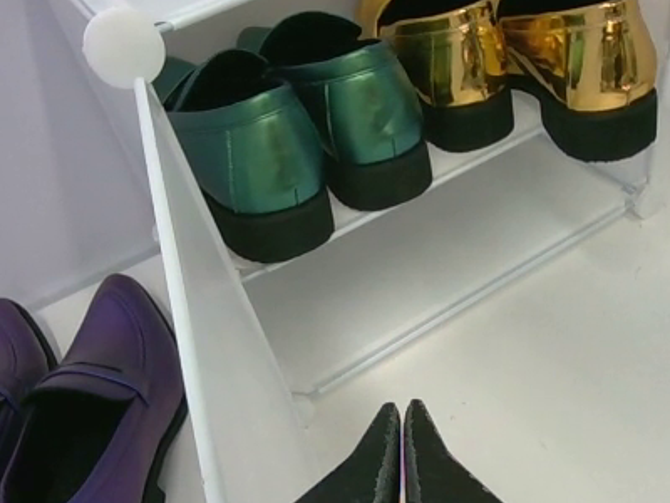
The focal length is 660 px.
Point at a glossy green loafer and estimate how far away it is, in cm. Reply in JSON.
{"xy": [352, 86], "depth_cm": 42.3}
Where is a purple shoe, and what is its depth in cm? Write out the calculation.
Location: (106, 413)
Opposite edges: (32, 391), (179, 427)
Size in pixels = sqrt((179 - 32)^2 + (427 - 391)^2) = 151 px
True size ≈ 11.1 cm
Depth = focal length * true size / size in pixels = 660 * 11.1 / 151 = 48.5 cm
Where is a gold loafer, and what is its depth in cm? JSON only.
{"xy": [438, 27], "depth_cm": 46.4}
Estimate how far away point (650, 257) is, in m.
0.62
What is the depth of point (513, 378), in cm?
55.2
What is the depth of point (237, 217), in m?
0.43
